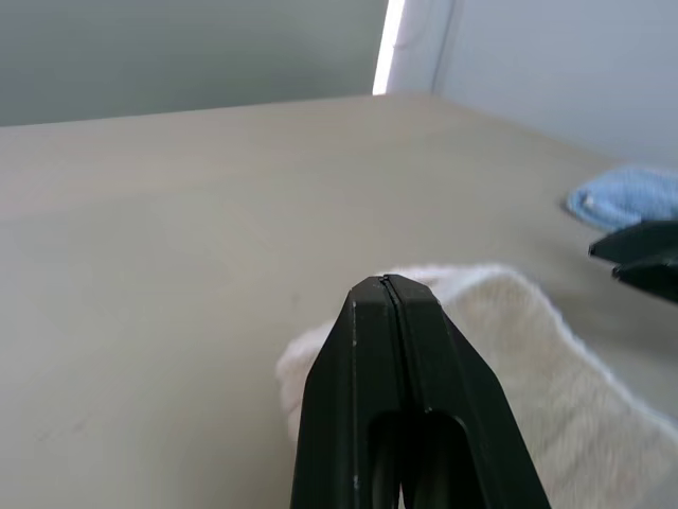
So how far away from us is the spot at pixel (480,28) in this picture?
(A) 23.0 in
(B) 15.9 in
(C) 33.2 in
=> C
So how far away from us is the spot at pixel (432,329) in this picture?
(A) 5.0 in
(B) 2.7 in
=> B
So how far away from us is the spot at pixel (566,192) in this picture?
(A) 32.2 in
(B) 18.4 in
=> B
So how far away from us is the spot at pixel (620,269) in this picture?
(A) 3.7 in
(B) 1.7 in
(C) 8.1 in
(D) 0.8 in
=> C
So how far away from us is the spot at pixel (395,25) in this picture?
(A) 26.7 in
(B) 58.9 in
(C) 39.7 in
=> C
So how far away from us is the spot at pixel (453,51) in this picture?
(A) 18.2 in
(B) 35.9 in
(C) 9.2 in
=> B
